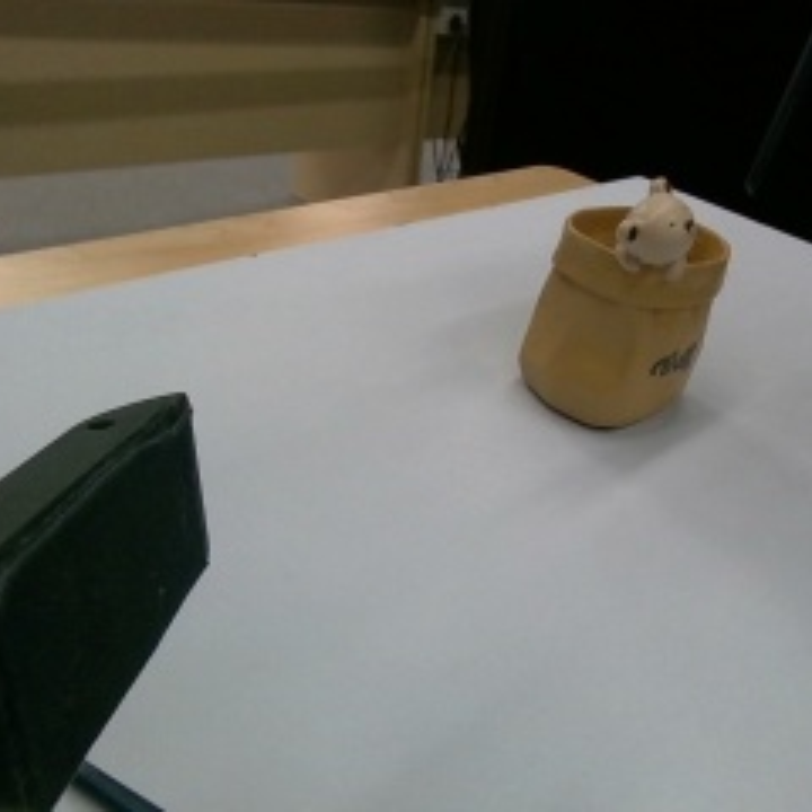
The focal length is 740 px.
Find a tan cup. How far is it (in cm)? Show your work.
Pixel: (614, 340)
Edges: (541, 290), (701, 344)
Size in the image = sqrt((701 - 541)**2 + (344 - 290)**2) = 169 px
Real size ~ 7.4 cm
Distance = focal length * real size / size in the image = 740 * 7.4 / 169 = 32.4 cm
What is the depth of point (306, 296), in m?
0.386
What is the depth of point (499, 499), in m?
0.276
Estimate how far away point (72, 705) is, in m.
0.065
